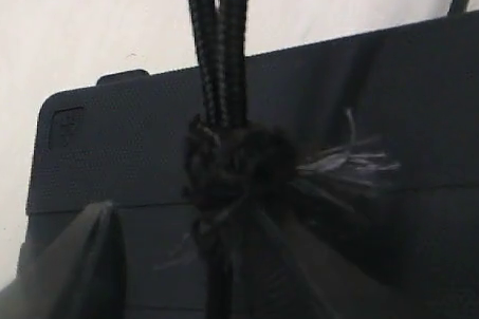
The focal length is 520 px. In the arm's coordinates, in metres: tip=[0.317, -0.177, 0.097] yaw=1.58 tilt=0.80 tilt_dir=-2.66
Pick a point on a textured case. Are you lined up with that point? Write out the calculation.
Textured case: at (429, 86)
Where the gripper would land if lowered straight down: (303, 282)
Offset right in the picture ~ 0.059 m
Offset up in the picture ~ 0.056 m
Picture right, in the arm's axes = (cos(yaw), sin(yaw)) = (cos(1.58), sin(1.58)) = (-0.009, 1.000)
Picture up, in the arm's axes = (-sin(yaw), cos(yaw)) = (-1.000, -0.009)
Move = offset right * picture right + offset up * picture up = 0.059 * (-0.009, 1.000) + 0.056 * (-1.000, -0.009) = (-0.057, 0.058) m
Target = tip + move = (0.317, -0.177) + (-0.057, 0.058) = (0.260, -0.119) m
Distance to move = sqrt((-0.057)**2 + 0.058**2) = 0.081 m
Lined up (within 0.02 m)? 0.081 >= 0.02, so no
